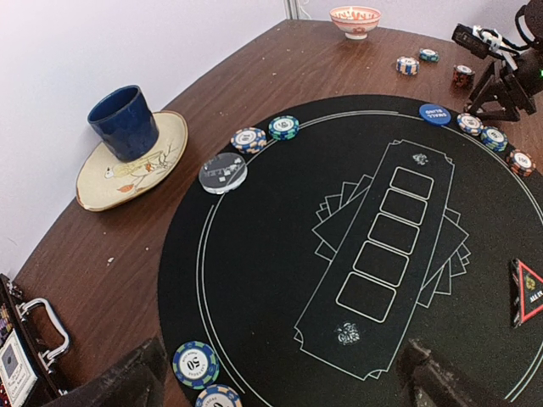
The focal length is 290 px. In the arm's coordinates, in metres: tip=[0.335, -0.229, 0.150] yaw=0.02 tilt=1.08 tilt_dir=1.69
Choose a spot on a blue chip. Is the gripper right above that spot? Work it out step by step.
Blue chip: pixel (436, 114)
Where the gripper would land: (311, 381)
Error right in the image ~ 0.199 m
Error up in the image ~ 0.309 m
Image right, in the arm's axes = (cos(yaw), sin(yaw)) = (cos(0.02), sin(0.02)) = (1.000, 0.020)
Image up, in the arm's axes = (-sin(yaw), cos(yaw)) = (-0.020, 1.000)
Move = error right * image right + error up * image up = 0.199 * (1.000, 0.020) + 0.309 * (-0.020, 1.000) = (0.193, 0.313) m
Goal = tip + move = (0.335, -0.229) + (0.193, 0.313) = (0.528, 0.084) m
Distance to move = sqrt(0.193**2 + 0.313**2) = 0.368 m
Lined up (within 0.02 m)? 0.368 >= 0.02, so no
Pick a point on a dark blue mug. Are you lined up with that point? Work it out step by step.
Dark blue mug: pixel (121, 118)
Where the gripper would land: (311, 381)
Error right in the image ~ -0.223 m
Error up in the image ~ 0.280 m
Image right, in the arm's axes = (cos(yaw), sin(yaw)) = (cos(0.02), sin(0.02)) = (1.000, 0.020)
Image up, in the arm's axes = (-sin(yaw), cos(yaw)) = (-0.020, 1.000)
Move = error right * image right + error up * image up = -0.223 * (1.000, 0.020) + 0.280 * (-0.020, 1.000) = (-0.229, 0.276) m
Goal = tip + move = (0.335, -0.229) + (-0.229, 0.276) = (0.106, 0.047) m
Distance to move = sqrt((-0.229)**2 + 0.276**2) = 0.359 m
Lined up (within 0.02 m)? 0.359 >= 0.02, so no
